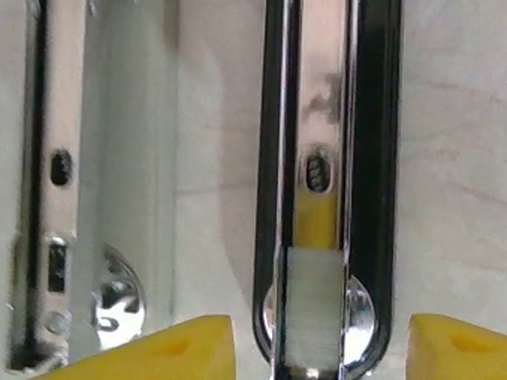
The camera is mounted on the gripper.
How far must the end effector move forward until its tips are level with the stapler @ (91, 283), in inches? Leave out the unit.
1.6
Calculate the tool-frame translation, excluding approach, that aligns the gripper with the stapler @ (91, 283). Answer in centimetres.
left: 5.4, down: 2.4
